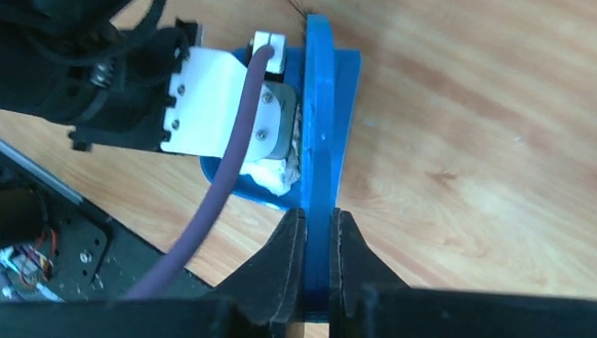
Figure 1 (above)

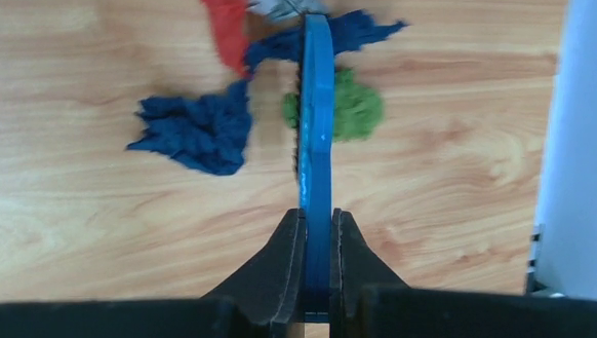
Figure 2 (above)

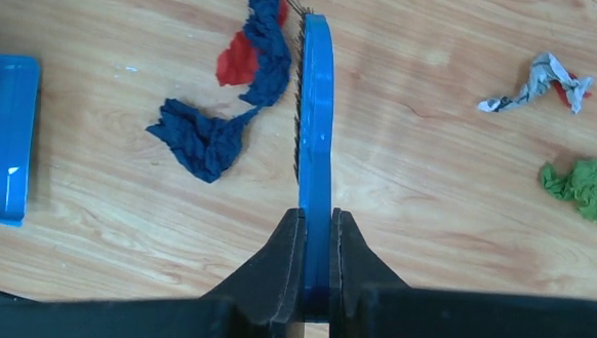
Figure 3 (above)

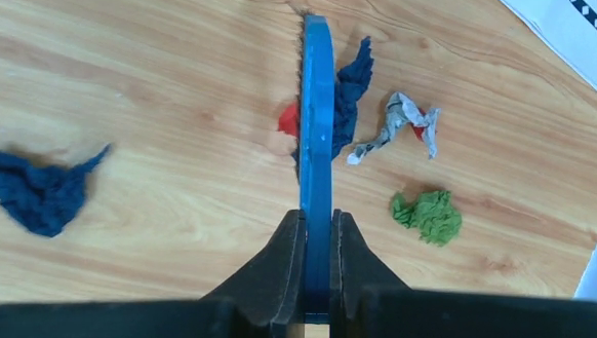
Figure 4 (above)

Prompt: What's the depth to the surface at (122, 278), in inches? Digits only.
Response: 13.8

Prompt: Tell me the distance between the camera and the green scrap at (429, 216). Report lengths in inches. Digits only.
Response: 14.0

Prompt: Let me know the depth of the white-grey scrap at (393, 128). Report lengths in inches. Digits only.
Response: 13.5

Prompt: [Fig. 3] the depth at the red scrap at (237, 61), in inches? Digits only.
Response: 13.3

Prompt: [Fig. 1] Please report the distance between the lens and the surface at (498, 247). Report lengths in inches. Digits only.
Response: 13.4

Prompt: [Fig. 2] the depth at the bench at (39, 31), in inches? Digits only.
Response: 9.3

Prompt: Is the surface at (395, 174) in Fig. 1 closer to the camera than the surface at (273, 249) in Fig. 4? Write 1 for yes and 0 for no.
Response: 0

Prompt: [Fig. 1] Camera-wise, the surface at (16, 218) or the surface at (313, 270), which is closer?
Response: surface at (313, 270)

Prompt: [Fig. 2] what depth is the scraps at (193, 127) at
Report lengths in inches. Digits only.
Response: 10.3

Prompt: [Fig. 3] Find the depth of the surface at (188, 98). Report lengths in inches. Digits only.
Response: 13.9

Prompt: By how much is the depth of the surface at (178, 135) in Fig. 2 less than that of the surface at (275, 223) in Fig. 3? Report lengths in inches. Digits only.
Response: 4.1

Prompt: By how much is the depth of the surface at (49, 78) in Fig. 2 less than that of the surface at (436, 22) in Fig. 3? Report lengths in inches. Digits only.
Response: 3.7

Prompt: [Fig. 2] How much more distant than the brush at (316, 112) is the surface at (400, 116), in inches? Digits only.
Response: 7.9

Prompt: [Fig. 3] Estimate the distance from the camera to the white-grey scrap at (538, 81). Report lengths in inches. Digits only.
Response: 12.7

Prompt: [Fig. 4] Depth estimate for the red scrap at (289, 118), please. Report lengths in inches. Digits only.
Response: 13.5

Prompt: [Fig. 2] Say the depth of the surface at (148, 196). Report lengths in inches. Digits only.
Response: 11.1

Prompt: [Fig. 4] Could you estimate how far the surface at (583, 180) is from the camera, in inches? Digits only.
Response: 16.5

